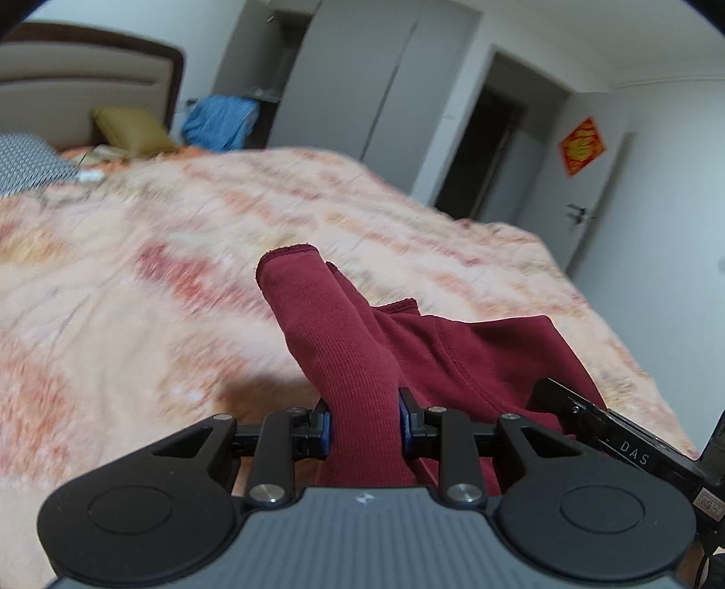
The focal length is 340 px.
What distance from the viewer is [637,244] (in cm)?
168.8

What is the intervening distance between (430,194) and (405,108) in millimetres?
750

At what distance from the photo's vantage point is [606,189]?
2.074m

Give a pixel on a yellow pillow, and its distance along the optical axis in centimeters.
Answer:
[132,129], 99.2 centimeters

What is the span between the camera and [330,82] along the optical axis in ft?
7.318

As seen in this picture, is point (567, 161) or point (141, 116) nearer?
point (141, 116)

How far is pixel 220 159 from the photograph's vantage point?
1011 millimetres

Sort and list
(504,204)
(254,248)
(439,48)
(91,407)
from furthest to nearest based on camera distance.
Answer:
1. (504,204)
2. (439,48)
3. (254,248)
4. (91,407)

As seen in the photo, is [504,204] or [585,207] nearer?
[585,207]

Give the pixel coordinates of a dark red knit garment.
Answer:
[476, 358]

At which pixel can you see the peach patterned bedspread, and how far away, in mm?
(136, 281), 349 mm

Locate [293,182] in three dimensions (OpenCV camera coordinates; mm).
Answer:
(-251, -446, 1068)

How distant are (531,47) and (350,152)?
6.219ft

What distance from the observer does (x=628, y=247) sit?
5.840 feet

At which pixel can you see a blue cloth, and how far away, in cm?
(222, 123), 194.5 cm

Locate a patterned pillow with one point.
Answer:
[27, 163]

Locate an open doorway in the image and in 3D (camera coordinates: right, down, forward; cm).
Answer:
[480,150], at (146.8, -211.4, 381.4)

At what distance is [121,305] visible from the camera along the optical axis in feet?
0.990

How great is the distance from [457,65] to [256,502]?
297.5 cm

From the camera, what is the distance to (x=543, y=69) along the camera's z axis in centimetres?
199.8

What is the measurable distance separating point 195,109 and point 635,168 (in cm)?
326.3

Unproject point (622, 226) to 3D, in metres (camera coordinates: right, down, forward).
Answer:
(1.842, -0.632, 1.855)

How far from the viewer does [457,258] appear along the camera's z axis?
3.011ft
